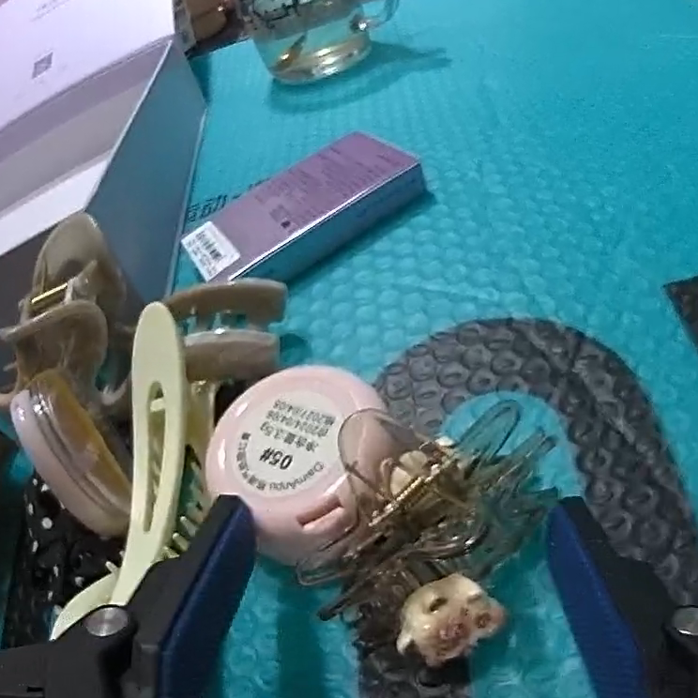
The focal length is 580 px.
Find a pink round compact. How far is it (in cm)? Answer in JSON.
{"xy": [274, 449], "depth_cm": 13.2}
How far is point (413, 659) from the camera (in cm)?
11.3
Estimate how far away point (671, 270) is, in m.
0.165
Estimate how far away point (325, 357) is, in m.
0.176
